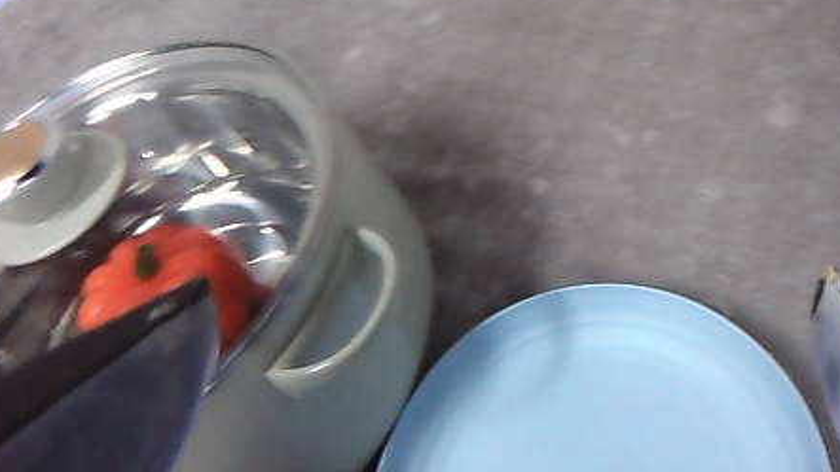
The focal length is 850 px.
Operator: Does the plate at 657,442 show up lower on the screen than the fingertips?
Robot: Yep.
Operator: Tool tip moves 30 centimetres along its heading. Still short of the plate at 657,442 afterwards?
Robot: Nope.
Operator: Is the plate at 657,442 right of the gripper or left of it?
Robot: Right.
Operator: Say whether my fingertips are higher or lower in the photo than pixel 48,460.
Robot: Higher.
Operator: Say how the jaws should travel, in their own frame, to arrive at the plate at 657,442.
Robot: Right by 6.4 centimetres, down by 20.0 centimetres, forward by 19.9 centimetres.
